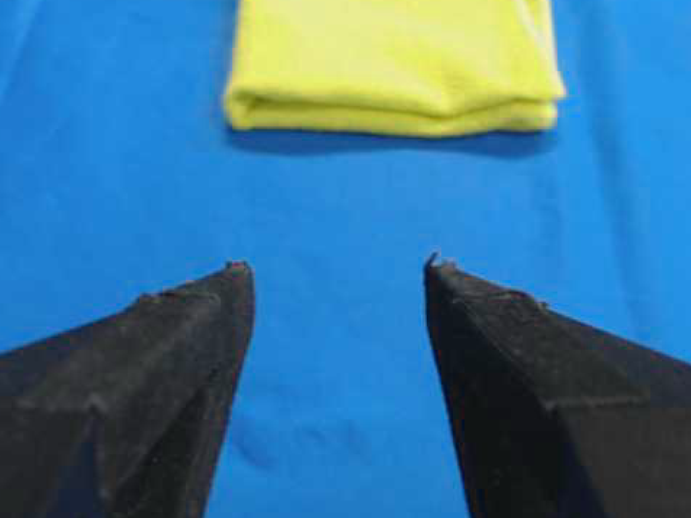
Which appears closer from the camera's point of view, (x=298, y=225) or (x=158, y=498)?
(x=158, y=498)

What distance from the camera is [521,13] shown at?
432 millimetres

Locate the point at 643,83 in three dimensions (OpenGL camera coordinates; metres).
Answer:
(0.140, 0.082, -0.434)

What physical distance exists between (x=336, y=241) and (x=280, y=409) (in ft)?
0.255

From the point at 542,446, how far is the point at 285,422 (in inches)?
9.67

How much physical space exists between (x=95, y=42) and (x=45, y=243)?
127 mm

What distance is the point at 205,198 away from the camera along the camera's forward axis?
1.289 feet

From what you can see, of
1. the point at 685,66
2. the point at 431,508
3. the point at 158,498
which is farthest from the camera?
the point at 685,66

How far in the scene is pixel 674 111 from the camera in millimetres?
423

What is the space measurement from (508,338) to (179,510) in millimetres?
51

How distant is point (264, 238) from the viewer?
0.381 m

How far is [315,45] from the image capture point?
1.377 feet

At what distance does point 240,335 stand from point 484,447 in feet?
0.148

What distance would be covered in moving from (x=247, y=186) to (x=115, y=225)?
58mm

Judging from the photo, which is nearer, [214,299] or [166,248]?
[214,299]

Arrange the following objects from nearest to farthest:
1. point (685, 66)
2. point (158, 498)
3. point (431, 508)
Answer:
point (158, 498), point (431, 508), point (685, 66)

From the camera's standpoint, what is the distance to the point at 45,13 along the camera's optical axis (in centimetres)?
46.9

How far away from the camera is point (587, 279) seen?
37.0 centimetres

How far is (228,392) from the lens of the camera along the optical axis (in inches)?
5.80

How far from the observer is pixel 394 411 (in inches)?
13.36

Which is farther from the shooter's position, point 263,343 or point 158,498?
point 263,343

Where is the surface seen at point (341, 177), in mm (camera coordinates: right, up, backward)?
(-2, 35, -401)

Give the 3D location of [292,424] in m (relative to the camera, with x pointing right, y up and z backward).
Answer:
(-0.019, -0.060, -0.336)
